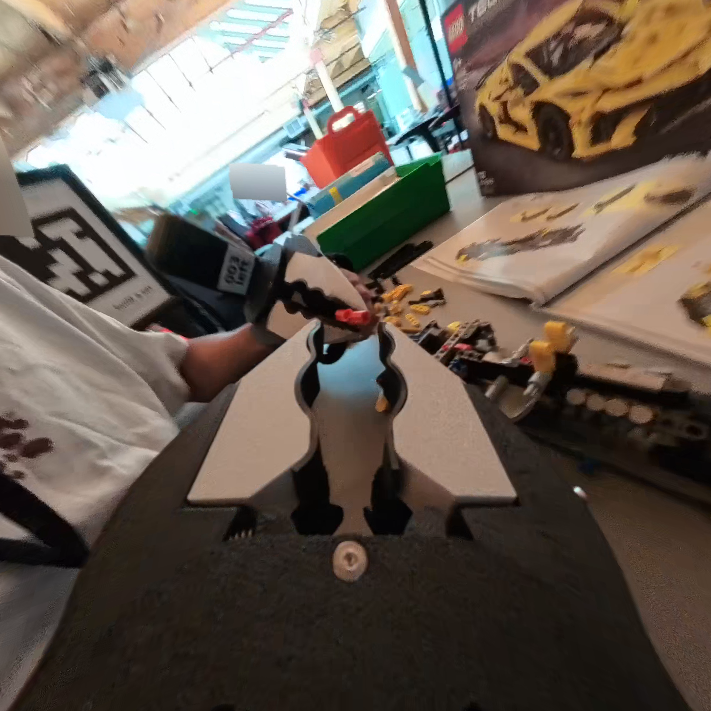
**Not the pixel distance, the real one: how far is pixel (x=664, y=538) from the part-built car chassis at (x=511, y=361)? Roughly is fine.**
About 10cm, straight-line.

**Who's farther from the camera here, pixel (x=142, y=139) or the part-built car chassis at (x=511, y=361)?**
I'd go with pixel (x=142, y=139).

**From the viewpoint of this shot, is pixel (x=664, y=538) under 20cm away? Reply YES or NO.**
YES

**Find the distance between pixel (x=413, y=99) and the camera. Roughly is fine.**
It's roughly 448cm from the lens.

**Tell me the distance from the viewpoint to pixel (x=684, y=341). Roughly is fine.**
The camera is 18cm from pixel (x=684, y=341).

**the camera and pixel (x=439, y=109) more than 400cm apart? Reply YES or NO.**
NO

